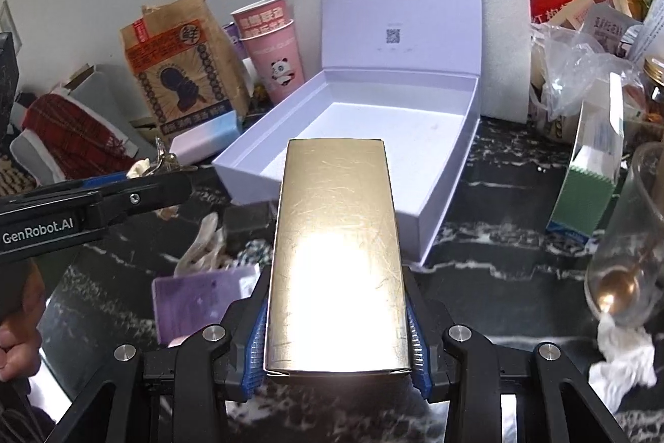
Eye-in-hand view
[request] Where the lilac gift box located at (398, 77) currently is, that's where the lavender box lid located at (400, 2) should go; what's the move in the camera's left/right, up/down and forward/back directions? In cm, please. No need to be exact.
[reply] 0 centimeters left, 9 centimeters down, 4 centimeters forward
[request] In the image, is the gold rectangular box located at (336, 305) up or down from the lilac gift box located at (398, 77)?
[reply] down
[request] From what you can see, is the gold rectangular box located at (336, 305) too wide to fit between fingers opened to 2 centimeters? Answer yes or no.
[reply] yes
